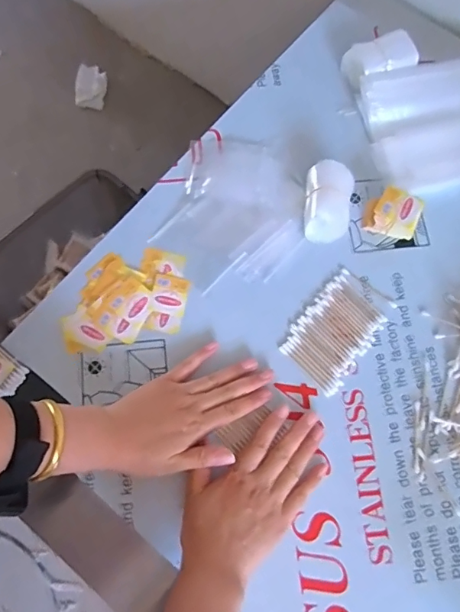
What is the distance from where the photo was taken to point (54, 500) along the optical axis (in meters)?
0.525

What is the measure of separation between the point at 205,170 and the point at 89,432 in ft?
1.066

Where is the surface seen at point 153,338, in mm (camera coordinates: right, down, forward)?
(-81, 35, 511)

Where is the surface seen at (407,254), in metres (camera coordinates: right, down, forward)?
(0.204, -0.059, 0.549)

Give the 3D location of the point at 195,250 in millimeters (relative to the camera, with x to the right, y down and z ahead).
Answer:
(-39, -63, 539)

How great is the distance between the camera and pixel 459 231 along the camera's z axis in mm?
555

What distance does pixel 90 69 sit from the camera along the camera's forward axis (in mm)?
1155

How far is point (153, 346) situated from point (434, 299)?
0.314 metres

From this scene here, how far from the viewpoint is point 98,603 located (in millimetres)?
841

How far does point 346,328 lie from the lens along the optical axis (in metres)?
0.519

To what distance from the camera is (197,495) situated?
17.38 inches

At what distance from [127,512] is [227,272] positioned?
0.266 metres

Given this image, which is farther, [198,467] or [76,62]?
[76,62]

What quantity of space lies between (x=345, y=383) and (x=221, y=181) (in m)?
0.266

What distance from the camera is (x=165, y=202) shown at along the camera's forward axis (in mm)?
559

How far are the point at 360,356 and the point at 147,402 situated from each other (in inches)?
8.96

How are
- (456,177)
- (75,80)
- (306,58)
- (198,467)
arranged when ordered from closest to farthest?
(198,467) → (456,177) → (306,58) → (75,80)

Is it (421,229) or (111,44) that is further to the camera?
(111,44)

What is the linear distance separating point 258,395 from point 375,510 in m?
0.158

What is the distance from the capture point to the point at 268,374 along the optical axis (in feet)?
1.627

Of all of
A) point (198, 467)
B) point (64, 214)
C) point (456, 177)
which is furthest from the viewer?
point (64, 214)

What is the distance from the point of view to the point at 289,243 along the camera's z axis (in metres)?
0.540

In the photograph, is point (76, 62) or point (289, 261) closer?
point (289, 261)
